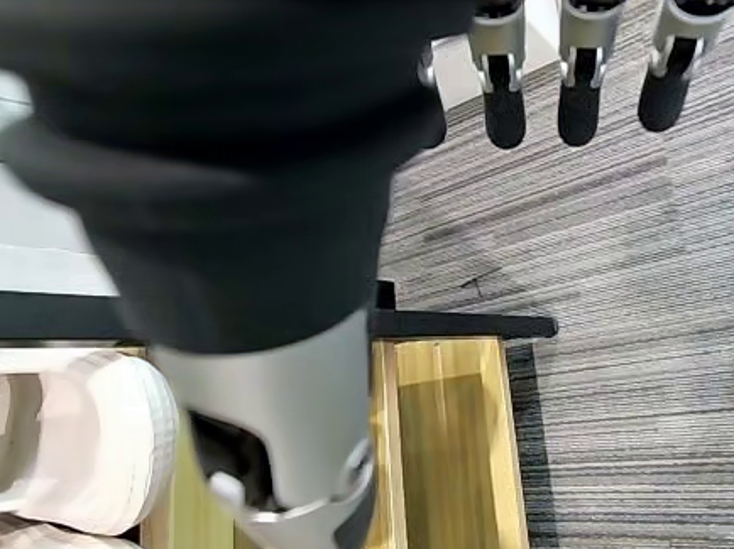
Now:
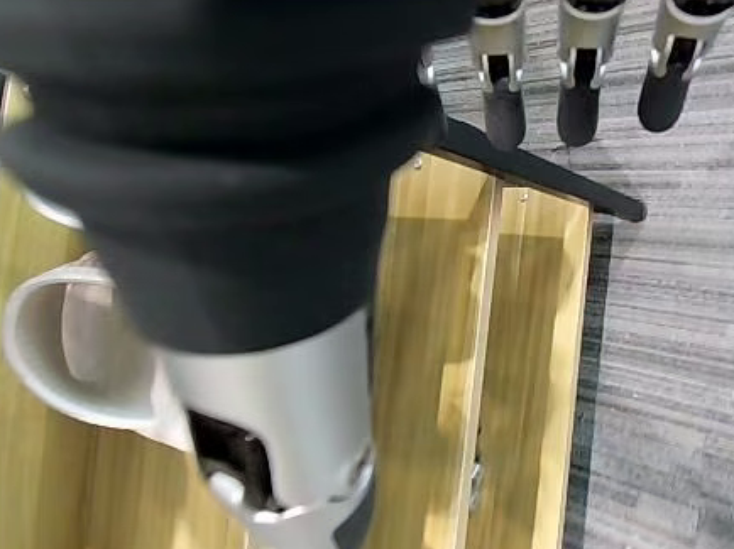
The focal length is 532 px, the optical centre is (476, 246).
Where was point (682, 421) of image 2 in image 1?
[644, 533]
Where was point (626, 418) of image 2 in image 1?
[591, 544]
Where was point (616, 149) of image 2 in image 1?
[517, 273]
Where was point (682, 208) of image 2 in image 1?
[588, 314]
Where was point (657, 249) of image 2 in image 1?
[576, 358]
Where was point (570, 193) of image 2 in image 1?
[472, 333]
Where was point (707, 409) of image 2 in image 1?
[664, 513]
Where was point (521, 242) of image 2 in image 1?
[442, 386]
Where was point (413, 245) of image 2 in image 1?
hidden
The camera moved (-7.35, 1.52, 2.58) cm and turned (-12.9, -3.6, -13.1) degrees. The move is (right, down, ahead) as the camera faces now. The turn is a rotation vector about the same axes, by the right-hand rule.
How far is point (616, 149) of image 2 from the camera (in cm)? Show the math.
Same point in image 1: (517, 273)
Lens distortion: small
Corrected for the turn = (517, 273) rotated by (12.9, 3.6, 13.1) degrees = (558, 166)
Disparity in x = 558 - 616 = -58 px
Pixels from centre = 558 - 476 = 82 px
Depth = (focal length * move right - pixels from centre * move ahead) / disparity = (532 * (-7.35) - 82 * 2.58) / (-58) = (-3910.2 - 211.56) / (-58) = -4121.76 / (-58) = 71.1 cm
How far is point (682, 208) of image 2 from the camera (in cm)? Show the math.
Same point in image 1: (588, 314)
Lens distortion: small
Corrected for the turn = (588, 314) rotated by (12.9, 3.6, 13.1) degrees = (617, 222)
Disparity in x = 617 - 682 = -65 px
Pixels from centre = 617 - 476 = 141 px
Depth = (focal length * move right - pixels from centre * move ahead) / disparity = (532 * (-7.35) - 141 * 2.58) / (-65) = (-3910.2 - 363.78) / (-65) = -4273.98 / (-65) = 65.8 cm
